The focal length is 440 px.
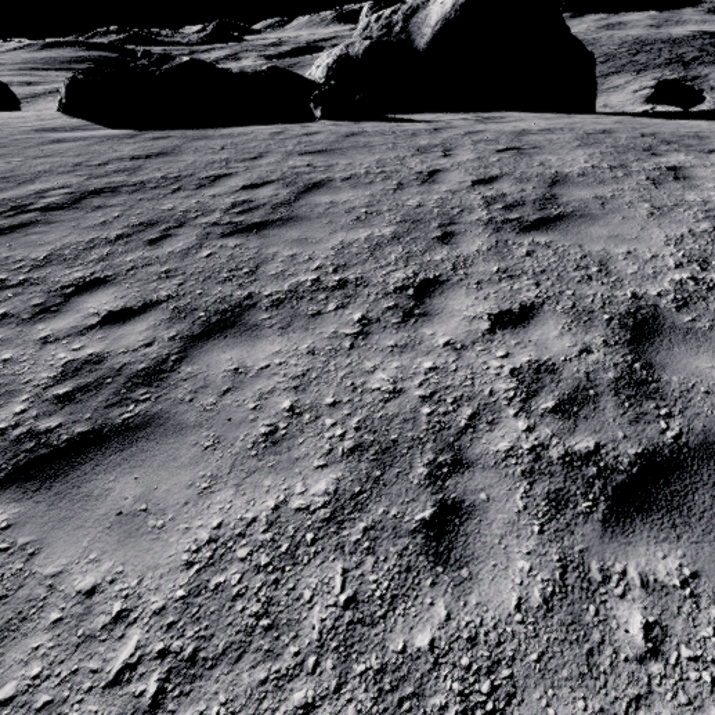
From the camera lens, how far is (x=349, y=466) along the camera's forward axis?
10.2 feet

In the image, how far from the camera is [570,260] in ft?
16.3

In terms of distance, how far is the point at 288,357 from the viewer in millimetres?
4122

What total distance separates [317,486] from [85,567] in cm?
140

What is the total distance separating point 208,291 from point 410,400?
2965 mm

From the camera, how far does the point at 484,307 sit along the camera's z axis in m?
4.40

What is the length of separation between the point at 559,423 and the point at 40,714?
10.8ft

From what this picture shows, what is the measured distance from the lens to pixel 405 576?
8.17 feet

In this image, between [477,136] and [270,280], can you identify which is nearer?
[270,280]

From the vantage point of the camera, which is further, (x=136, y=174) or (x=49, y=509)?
(x=136, y=174)

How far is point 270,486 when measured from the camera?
121 inches

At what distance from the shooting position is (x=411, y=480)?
295 cm

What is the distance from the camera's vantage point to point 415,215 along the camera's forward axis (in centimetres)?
644

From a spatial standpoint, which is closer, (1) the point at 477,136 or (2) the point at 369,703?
(2) the point at 369,703

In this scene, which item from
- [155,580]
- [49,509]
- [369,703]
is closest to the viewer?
[369,703]

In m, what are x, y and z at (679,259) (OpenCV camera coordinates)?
(3.67, -1.12, 4.72)

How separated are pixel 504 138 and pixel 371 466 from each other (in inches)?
376

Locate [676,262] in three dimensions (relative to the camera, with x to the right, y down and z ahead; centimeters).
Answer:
(361, -108, 468)

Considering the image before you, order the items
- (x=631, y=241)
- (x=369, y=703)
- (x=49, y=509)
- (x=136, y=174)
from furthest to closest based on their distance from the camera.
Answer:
(x=136, y=174)
(x=631, y=241)
(x=49, y=509)
(x=369, y=703)

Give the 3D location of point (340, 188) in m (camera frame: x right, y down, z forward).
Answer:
(-0.27, -2.94, 7.59)

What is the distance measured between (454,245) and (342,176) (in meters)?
3.54

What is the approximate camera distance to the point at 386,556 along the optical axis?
102 inches

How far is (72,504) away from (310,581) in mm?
1769
